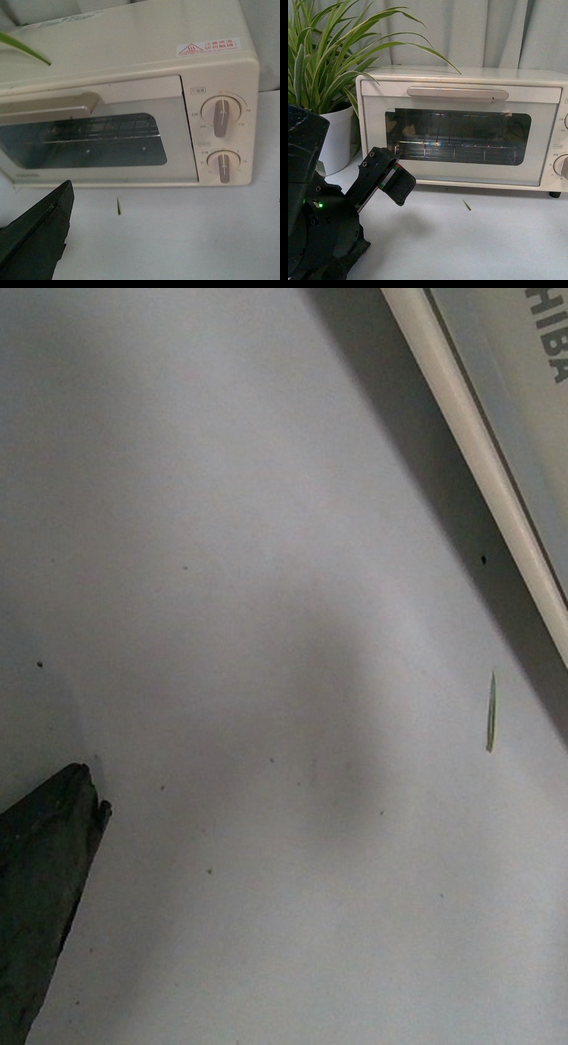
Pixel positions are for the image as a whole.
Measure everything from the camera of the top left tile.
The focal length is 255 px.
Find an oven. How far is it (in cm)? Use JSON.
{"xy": [106, 89], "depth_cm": 23.3}
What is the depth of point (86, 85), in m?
0.232
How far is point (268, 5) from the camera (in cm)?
34.7
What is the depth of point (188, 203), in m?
0.338
